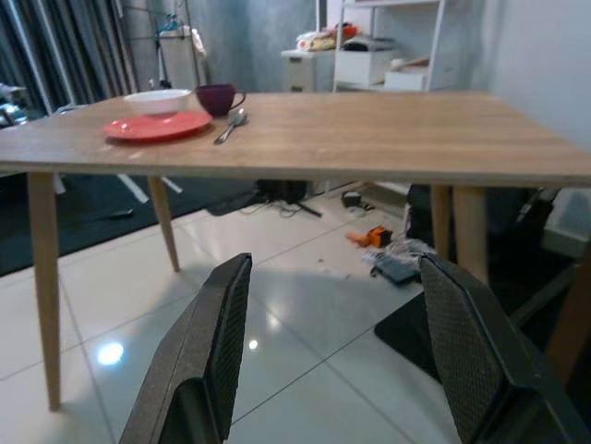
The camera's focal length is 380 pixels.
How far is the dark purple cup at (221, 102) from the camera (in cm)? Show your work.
Actual size ≈ 6.8 cm
Edges: (221, 84), (221, 116)
Size in pixels = 116 − 84 = 32 px
Distance = focal length × actual size ÷ size in pixels = 380 × 6.8 ÷ 32 = 80.8 cm
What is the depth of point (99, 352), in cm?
111.3
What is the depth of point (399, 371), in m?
1.00
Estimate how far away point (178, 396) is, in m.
0.06
